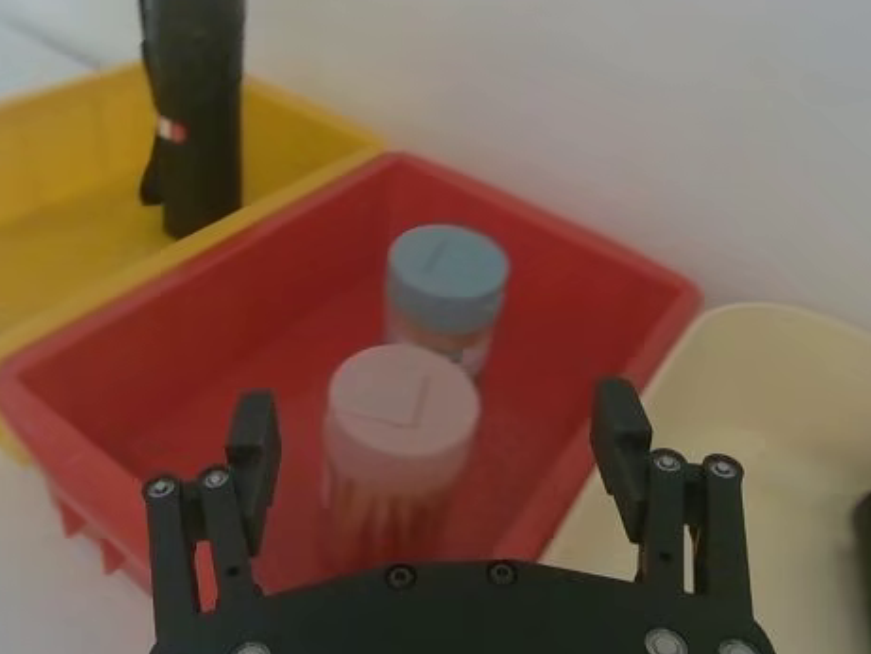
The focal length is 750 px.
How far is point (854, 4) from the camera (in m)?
0.284
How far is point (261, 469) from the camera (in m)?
0.154
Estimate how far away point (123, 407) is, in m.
0.298
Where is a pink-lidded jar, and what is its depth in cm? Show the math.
Location: (399, 426)
Edge pixels: (325, 457), (467, 457)
Apparent size = 467 - 325 = 142 px
True size ≈ 4.6 cm
Depth = focal length · true size / apparent size = 750 · 4.6 / 142 = 24.3 cm
